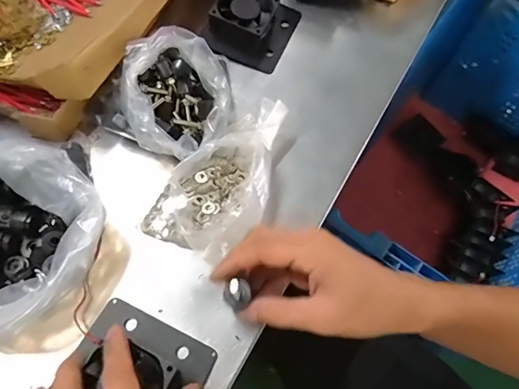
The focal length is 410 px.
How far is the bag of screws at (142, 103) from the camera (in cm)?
37.9
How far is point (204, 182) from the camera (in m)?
0.343
